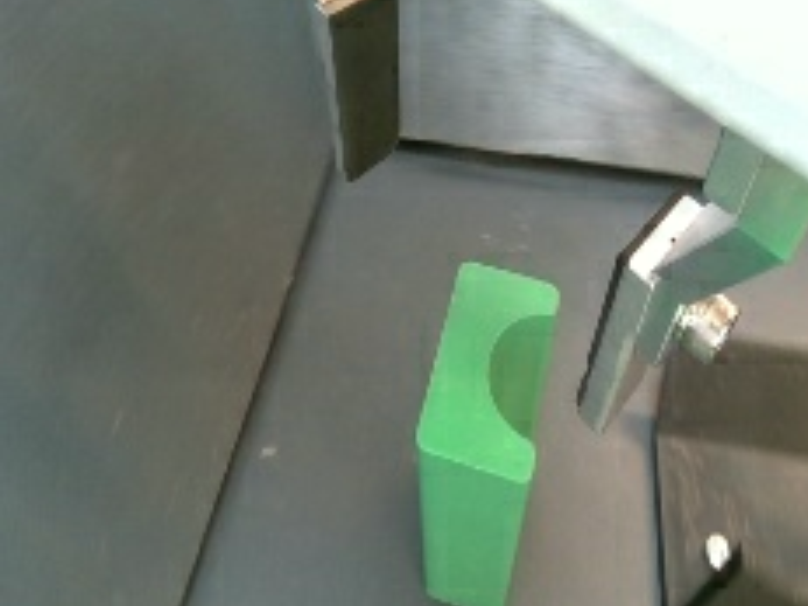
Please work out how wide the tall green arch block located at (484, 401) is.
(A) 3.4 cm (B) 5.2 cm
A
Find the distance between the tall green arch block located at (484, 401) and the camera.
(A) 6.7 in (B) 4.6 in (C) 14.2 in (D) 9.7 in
A
